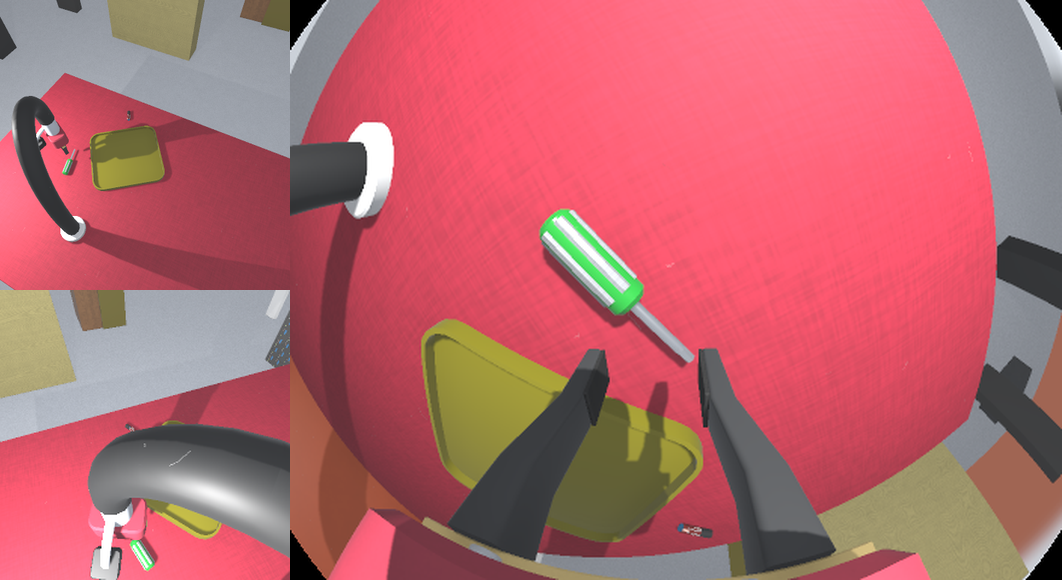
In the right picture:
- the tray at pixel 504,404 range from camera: 20.9 cm.
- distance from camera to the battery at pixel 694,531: 27.5 cm.
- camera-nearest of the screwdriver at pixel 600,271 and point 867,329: The screwdriver at pixel 600,271.
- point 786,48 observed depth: 12.2 cm.
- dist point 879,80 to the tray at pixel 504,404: 40.1 cm.
